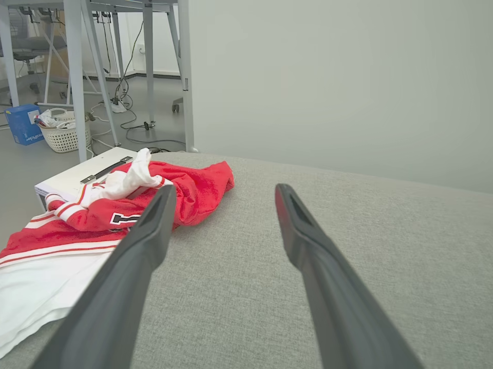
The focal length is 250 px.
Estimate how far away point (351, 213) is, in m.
0.328
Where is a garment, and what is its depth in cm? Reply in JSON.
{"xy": [54, 255], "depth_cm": 27.4}
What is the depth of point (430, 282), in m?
0.237
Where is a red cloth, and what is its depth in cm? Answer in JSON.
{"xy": [93, 229], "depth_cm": 28.4}
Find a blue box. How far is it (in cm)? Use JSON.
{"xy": [20, 116], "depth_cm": 129.4}
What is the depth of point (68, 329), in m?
0.054
